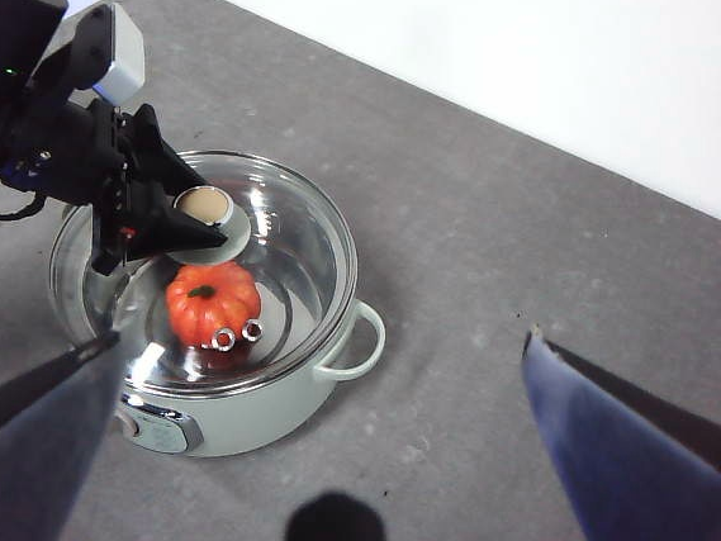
**Moving forward 14 cm along where it's aimed, does the hand stay short of the orange pumpkin at (212, 299)? Reply YES or NO.**
YES

**In the wrist camera image, what side-to-side and up-down translation aligns the tool tip with the pot at (278, 403)?**
Translate 3.5 cm to the left and 20.1 cm down.

**Test item: indicate whether the lid at (278, 232) is located left or right of the gripper.**
Left, as far as I can tell.

**Approach-axis distance from fingertips to the lid at (278, 232), please.**
40.1 cm from the fingertips.

